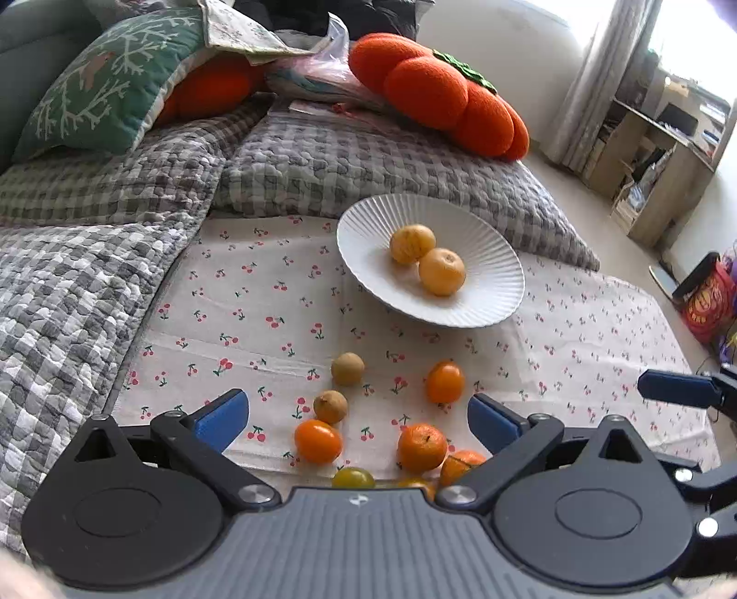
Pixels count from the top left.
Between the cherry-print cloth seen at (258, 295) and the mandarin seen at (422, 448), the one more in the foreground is the mandarin.
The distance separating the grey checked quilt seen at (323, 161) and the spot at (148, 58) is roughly 30.3cm.
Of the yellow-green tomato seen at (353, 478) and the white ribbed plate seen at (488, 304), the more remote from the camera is the white ribbed plate.
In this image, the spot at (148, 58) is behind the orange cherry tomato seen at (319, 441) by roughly 7.3cm.
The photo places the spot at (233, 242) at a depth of 37.8cm.
